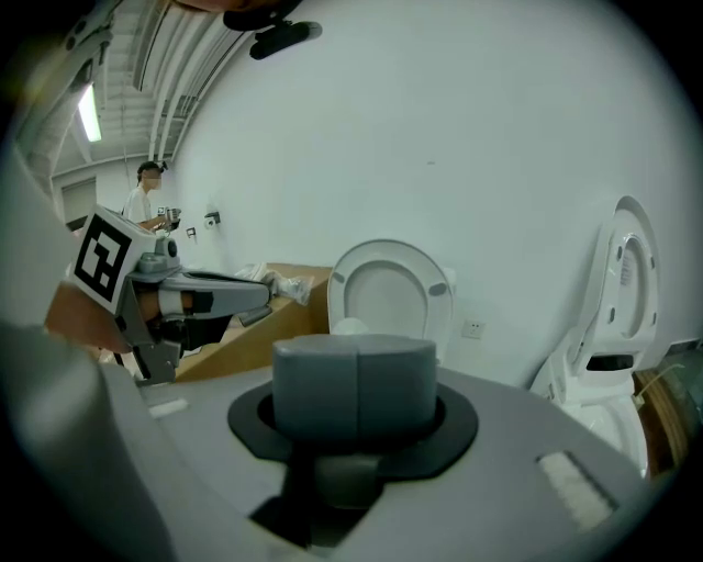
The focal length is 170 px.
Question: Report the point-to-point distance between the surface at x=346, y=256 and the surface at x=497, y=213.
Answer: 49.0 centimetres.

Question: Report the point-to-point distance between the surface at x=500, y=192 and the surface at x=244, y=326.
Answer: 83.4 centimetres.

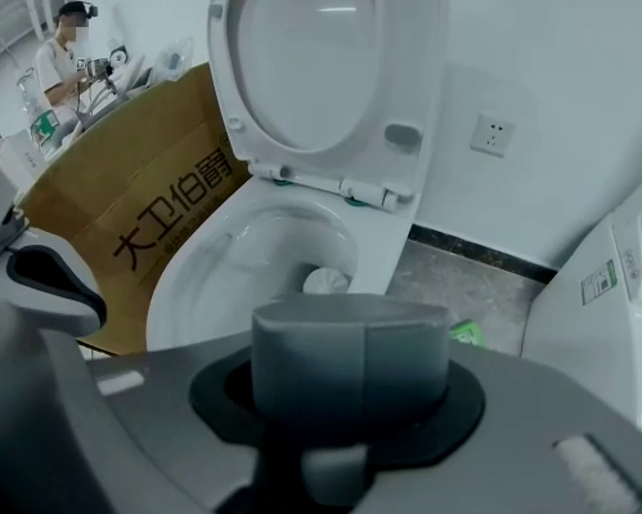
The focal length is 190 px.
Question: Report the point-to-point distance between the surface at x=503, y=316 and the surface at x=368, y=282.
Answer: 61.0 centimetres.

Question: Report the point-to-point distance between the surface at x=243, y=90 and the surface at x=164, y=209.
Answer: 29.9 centimetres.

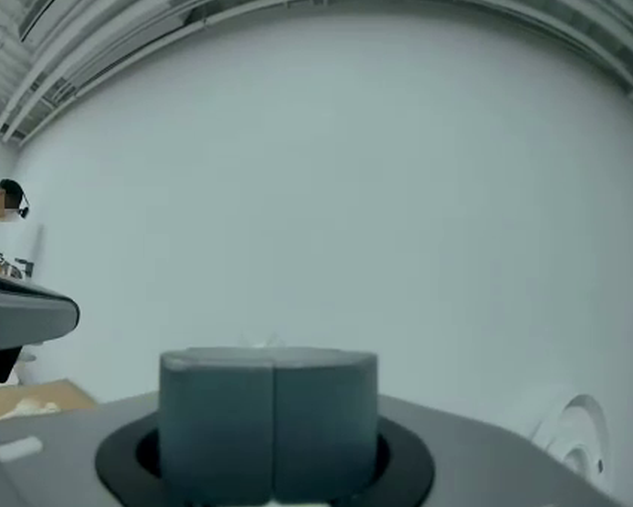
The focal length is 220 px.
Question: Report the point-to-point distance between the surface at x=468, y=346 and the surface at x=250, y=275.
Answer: 54.5 centimetres.

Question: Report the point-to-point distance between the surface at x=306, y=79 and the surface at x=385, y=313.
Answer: 79.8 centimetres.

